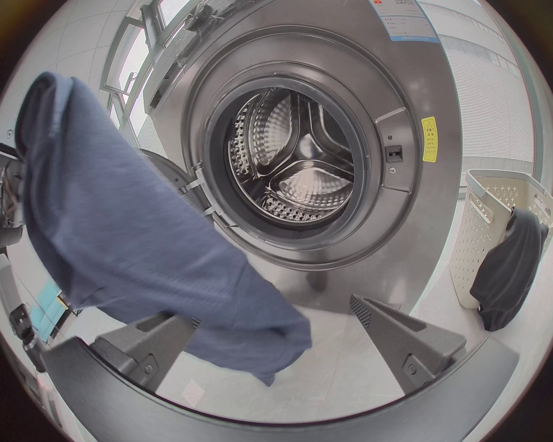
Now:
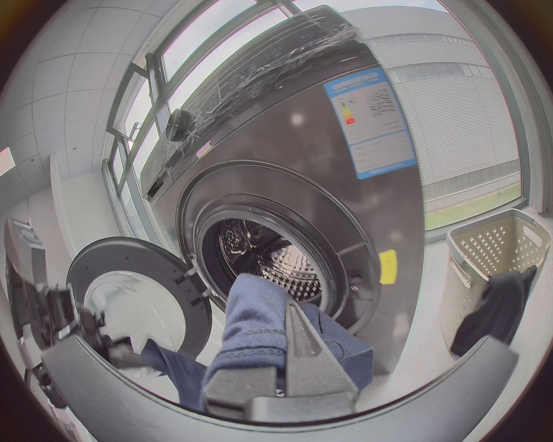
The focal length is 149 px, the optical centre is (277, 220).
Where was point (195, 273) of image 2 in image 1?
[199, 185]
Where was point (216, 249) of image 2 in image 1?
[224, 159]
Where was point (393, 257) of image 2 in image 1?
[434, 128]
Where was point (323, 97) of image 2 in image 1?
out of view
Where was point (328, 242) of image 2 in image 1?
[364, 107]
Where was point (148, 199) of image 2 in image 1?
[150, 112]
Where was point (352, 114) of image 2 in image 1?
out of view
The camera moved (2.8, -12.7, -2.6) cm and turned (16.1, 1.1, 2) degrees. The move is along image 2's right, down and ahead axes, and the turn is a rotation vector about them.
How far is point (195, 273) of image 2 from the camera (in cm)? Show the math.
Match in image 1: (199, 185)
Lens distortion: too large to triangulate
Estimated depth ≈ 37.6 cm
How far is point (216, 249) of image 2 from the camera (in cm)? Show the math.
Match in image 1: (224, 159)
Lens distortion: too large to triangulate
Estimated depth ≈ 38.8 cm
